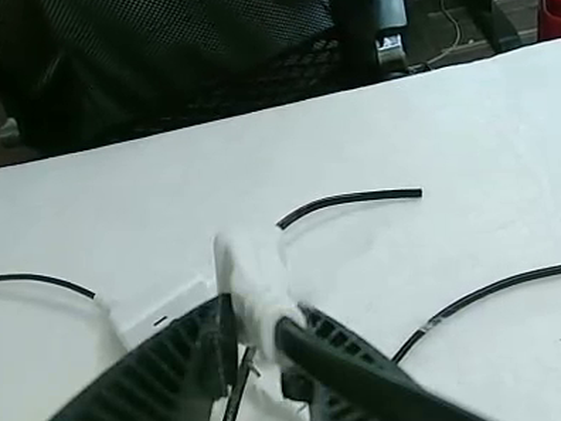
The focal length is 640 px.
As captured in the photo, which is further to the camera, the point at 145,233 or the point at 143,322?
the point at 145,233

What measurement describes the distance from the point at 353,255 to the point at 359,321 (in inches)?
1.68

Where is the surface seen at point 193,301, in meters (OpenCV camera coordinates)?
(-0.042, 0.044, 0.307)

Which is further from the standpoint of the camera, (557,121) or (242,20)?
(242,20)

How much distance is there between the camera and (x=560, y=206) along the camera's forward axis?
1.047 feet

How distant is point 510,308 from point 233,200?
17.6 cm

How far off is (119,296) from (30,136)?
0.504 meters

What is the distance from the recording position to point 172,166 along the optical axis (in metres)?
0.434

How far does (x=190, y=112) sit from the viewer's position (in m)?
0.741

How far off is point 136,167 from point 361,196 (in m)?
0.170

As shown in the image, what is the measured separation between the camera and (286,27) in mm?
676

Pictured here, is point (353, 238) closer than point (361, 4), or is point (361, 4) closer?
point (353, 238)

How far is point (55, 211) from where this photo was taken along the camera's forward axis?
42.9 cm

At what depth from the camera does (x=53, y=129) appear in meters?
0.776

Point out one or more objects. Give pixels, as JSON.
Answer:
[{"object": "black mesh office chair", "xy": [146, 0]}]

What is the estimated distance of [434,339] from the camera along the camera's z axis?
281 mm

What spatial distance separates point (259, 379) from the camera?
0.941 ft

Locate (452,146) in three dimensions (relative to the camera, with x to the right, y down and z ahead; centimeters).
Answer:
(10.1, -3.7, 37.4)
